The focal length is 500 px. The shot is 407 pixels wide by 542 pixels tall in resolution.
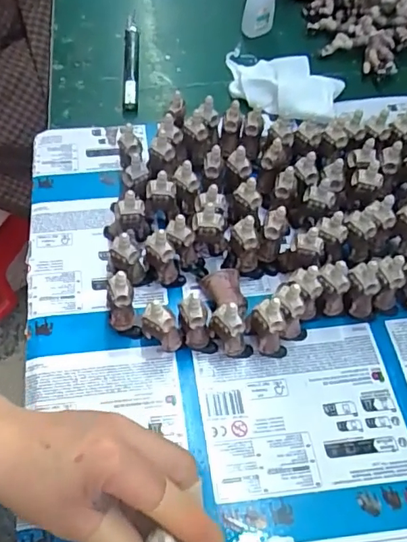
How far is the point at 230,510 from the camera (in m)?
0.315

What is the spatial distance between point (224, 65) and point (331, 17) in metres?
0.137

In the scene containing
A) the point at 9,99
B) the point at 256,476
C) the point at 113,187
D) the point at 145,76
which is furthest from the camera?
the point at 9,99

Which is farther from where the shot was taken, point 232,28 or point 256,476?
point 232,28

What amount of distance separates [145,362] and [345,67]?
14.92 inches

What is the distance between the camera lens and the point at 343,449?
33.9 cm

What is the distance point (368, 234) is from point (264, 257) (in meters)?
0.077

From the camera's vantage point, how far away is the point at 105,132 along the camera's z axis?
470 millimetres

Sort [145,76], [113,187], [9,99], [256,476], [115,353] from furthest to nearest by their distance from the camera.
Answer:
1. [9,99]
2. [145,76]
3. [113,187]
4. [115,353]
5. [256,476]

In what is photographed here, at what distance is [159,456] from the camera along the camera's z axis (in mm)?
273

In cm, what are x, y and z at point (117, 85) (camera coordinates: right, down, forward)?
(-8.9, -18.9, 50.0)

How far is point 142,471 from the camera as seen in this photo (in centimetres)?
25.8

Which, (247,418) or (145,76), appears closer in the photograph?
(247,418)

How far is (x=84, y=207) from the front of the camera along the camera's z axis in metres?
0.424

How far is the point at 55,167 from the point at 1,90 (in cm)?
34.6

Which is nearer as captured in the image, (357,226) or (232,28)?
(357,226)

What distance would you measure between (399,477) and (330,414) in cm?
5.5

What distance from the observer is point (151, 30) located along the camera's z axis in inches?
21.90

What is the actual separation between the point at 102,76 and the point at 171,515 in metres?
0.422

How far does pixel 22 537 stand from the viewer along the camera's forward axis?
0.299 meters

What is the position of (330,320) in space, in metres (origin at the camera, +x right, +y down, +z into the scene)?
(0.093, 0.037, 0.385)

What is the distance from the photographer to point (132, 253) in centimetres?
35.2

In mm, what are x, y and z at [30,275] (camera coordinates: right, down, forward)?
(-139, 3, 387)
